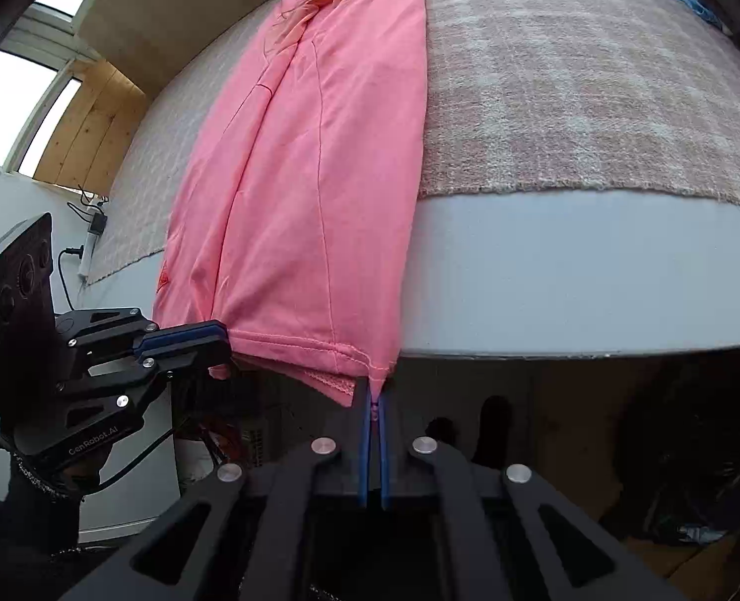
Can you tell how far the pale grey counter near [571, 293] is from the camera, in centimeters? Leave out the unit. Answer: 8.0
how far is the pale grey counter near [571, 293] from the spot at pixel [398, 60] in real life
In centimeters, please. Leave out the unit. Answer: 13.2
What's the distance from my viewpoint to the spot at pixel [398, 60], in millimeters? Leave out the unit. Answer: 117
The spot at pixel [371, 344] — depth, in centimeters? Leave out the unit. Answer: 10.2
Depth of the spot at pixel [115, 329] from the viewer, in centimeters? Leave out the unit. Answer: 12.6
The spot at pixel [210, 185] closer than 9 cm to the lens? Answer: No.
